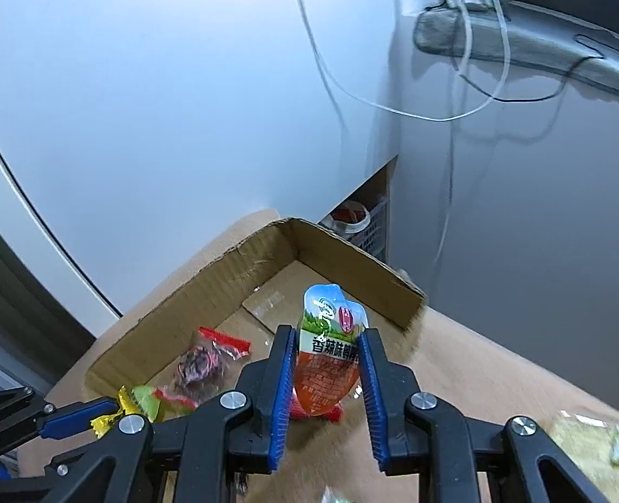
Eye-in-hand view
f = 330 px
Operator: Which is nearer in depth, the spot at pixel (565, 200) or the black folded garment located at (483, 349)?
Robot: I can't tell, because I don't see any black folded garment.
